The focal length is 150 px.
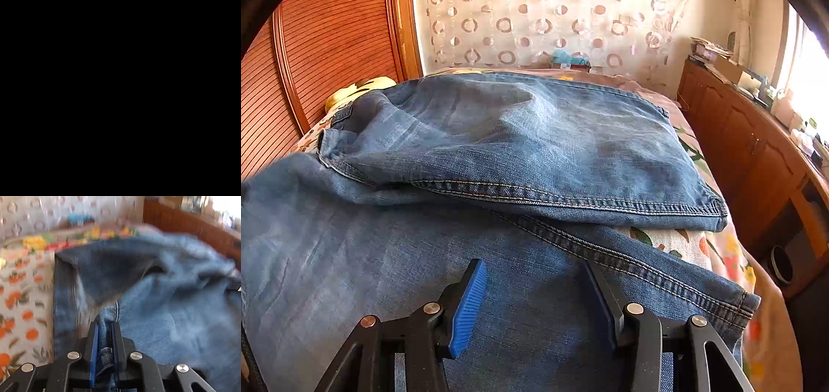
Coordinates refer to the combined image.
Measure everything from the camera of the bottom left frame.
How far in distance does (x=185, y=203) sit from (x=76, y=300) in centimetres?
186.6

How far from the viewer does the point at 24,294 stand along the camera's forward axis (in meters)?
0.23

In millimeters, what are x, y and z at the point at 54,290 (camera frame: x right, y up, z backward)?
(-112, 5, -239)

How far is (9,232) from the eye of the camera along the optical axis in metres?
1.42

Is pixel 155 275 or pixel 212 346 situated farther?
pixel 155 275

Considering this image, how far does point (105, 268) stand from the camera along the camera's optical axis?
269 millimetres

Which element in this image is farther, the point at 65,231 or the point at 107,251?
the point at 65,231

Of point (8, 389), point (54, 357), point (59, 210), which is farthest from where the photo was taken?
point (59, 210)

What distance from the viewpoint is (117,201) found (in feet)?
5.90

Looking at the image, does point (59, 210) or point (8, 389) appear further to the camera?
point (59, 210)

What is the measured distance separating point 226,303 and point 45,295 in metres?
0.35

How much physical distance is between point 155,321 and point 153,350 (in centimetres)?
4.5

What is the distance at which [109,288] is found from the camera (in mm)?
243

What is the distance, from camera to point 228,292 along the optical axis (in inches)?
10.90

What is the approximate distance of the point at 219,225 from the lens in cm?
113.2

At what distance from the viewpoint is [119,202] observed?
182.1 centimetres

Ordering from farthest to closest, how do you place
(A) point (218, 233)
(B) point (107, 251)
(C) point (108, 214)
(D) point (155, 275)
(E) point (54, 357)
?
1. (C) point (108, 214)
2. (A) point (218, 233)
3. (B) point (107, 251)
4. (D) point (155, 275)
5. (E) point (54, 357)

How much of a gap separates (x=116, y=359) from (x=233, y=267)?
1.462ft

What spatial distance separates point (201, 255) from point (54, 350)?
42.2cm

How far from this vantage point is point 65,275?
26.1cm

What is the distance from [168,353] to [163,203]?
205.1cm

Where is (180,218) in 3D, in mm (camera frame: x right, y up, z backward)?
(729, 871, -1505)

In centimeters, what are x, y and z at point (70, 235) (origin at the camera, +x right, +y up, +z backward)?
(-39.3, 46.4, -108.4)
